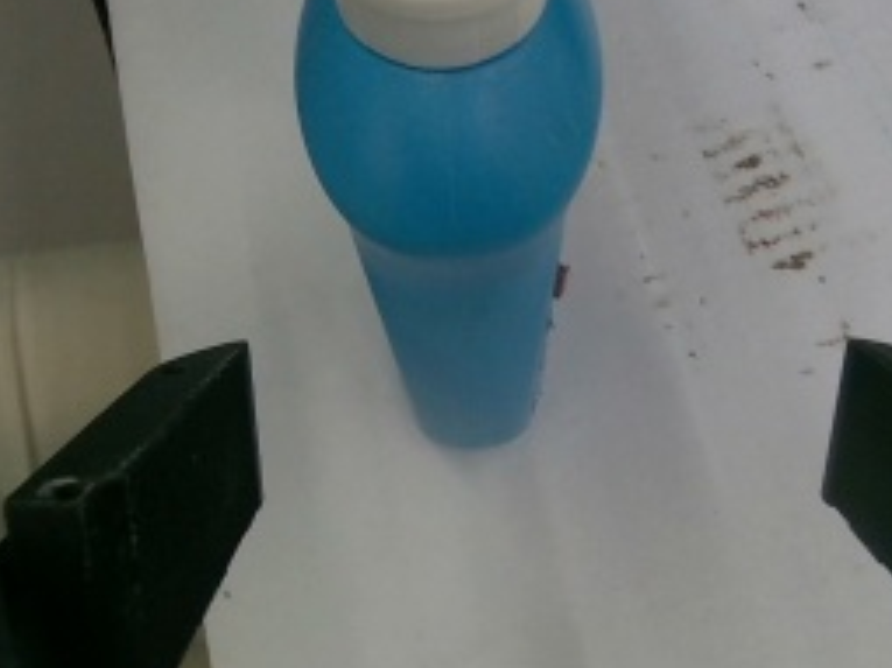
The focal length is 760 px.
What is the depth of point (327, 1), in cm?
11.6
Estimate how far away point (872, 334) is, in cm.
27.7
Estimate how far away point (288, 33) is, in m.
0.328
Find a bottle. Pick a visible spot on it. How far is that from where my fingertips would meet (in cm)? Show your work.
Where the fingertips would meet: at (534, 386), depth: about 11.2 cm
Bottle: at (446, 43), depth: about 10.6 cm
Forward = object depth - fingertip depth = 10.6 - 11.2 = -0.6 cm
Right of the fingertips: about -1.3 cm
Down from the fingertips: about -4.8 cm
Distance = sqrt(forward^2 + right^2 + down^2) = sqrt((-0.6)^2 + (-1.3)^2 + (-4.8)^2) = 5.0 cm
